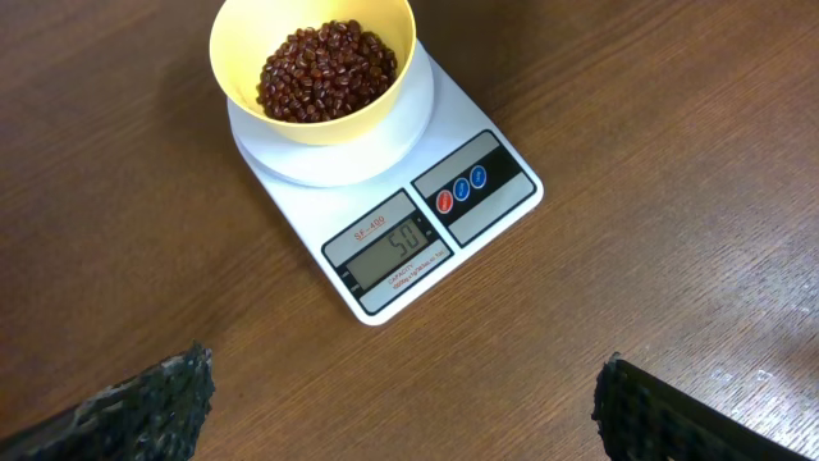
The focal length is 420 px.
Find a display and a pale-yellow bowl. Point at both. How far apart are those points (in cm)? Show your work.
Display: at (402, 242), depth ≈ 27.1 cm
Pale-yellow bowl: at (254, 23), depth ≈ 26.6 cm
Offset in the image plane ≈ 17.0 cm
Depth offset = 27.1 − 26.6 = 0.5 cm
Distance = √(offset in the image plane² + depth offset²) = √(17.0² + 0.5²) = 17.0 cm
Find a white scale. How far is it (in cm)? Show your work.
Location: (399, 199)
Opposite edges: (291, 224), (463, 93)
Size in pixels = √((463 − 291)² + (224 − 93)²) = 216 px
Real size ≈ 15.1 cm
Depth = focal length × real size / size in pixels = 420 × 15.1 / 216 = 29.4 cm
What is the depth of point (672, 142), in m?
0.306
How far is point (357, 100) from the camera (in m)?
0.268
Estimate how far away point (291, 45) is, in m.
0.282
